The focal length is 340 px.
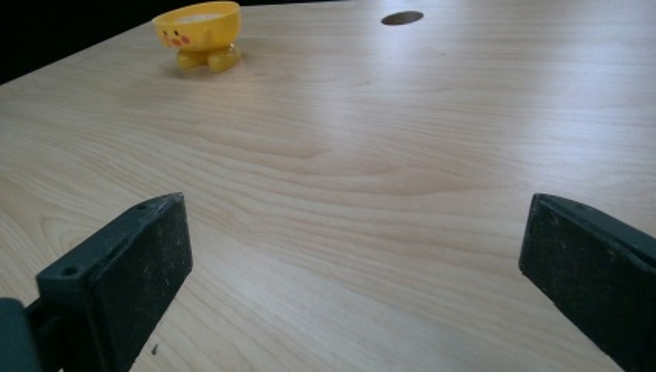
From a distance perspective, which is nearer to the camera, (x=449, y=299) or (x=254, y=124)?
(x=449, y=299)

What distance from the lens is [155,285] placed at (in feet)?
0.242

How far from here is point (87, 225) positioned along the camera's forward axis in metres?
0.215

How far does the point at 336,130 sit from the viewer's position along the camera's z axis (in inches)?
9.36

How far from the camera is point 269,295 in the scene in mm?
148

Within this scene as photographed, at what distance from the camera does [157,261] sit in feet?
0.244

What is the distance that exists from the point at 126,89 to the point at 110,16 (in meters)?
0.374

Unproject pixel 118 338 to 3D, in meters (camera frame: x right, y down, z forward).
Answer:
(-0.038, 0.028, 0.061)

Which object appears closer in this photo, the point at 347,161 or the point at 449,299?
the point at 449,299

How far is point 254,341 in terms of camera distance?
0.134m

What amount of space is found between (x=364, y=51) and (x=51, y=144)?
0.321 meters

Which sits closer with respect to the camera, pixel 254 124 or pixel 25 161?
pixel 254 124

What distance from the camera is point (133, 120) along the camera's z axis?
328 mm

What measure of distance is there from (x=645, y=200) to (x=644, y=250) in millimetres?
117

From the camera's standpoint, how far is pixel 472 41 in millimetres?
308

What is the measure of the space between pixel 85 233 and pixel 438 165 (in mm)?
219

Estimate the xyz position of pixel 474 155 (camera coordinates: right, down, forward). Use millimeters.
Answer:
(84, -18, 190)
